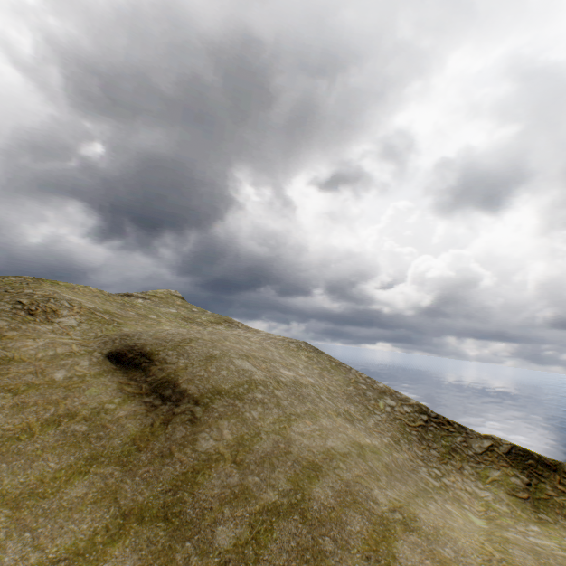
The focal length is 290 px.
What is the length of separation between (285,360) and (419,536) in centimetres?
1800

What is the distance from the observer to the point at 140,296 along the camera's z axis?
45870 millimetres

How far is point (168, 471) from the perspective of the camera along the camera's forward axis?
10.6 meters

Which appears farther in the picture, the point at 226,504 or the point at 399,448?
the point at 399,448

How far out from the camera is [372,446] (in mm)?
18606

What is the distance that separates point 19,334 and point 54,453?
1155cm

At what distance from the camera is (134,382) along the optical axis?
1605cm

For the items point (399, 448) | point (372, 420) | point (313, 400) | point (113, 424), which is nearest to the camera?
point (113, 424)

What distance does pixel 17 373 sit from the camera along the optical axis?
14366 mm

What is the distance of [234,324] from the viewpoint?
146 feet

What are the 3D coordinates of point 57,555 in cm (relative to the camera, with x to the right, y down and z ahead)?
(-588, 714, 748)

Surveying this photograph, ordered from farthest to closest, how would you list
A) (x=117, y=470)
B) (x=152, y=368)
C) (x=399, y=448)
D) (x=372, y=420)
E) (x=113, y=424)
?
(x=372, y=420)
(x=399, y=448)
(x=152, y=368)
(x=113, y=424)
(x=117, y=470)

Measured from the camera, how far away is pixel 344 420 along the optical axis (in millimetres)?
20238

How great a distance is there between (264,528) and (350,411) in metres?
16.2

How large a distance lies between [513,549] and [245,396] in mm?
12268

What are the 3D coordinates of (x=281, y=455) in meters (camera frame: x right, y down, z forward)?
(-0.07, 7.45, 12.38)

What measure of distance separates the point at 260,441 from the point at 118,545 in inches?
241

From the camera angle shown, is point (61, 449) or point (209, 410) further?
point (209, 410)

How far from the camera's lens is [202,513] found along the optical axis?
934cm

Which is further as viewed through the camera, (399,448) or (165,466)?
(399,448)

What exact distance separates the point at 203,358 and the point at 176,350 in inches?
85.0

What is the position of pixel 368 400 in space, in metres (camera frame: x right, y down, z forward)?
(8.45, 11.77, 28.70)

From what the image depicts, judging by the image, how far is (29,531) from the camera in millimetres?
7833
